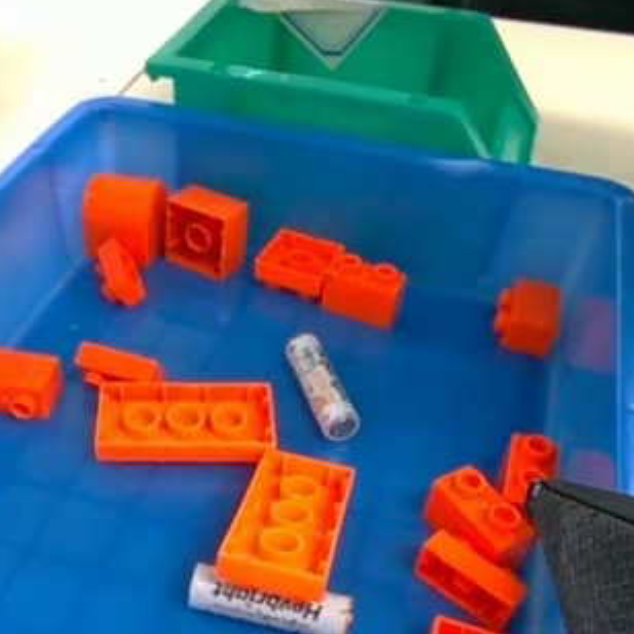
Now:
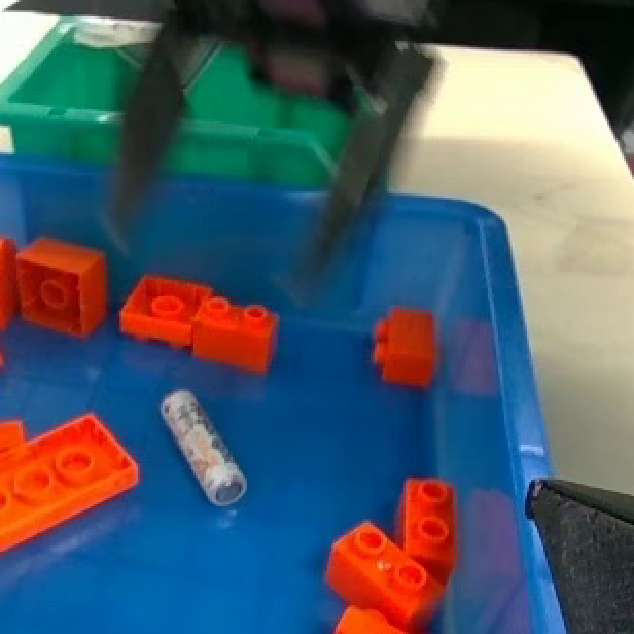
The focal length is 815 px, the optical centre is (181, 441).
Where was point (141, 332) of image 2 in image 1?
[274, 280]
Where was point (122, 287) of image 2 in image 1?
[261, 236]
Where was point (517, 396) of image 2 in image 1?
[632, 370]
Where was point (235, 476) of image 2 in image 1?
[350, 414]
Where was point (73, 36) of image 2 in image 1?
out of view
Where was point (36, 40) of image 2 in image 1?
[204, 1]
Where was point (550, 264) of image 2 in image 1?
out of view
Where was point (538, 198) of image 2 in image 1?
out of view
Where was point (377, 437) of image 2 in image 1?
[490, 397]
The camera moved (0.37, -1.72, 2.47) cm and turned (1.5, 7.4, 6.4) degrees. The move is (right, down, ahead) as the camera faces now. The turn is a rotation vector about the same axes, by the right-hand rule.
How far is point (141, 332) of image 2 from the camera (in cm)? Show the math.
In image 1: (274, 280)
Lens distortion: small
With the camera's turn undone = (274, 280) rotated by (-1.5, -7.4, -6.4) degrees = (151, 299)
Disparity in y = 299 - 332 = -33 px
Pixels from centre = 299 - 441 = -142 px
Depth = (focal length * move down - pixels from centre * move ahead) / disparity = (815 * (-1.72) - (-142) * 2.47) / (-33) = (-1401.8 - (-350.74)) / (-33) = -1051.06 / (-33) = 31.9 cm
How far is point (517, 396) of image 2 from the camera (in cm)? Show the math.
In image 1: (632, 370)
Lens distortion: too large to triangulate
Depth ≈ 22.5 cm
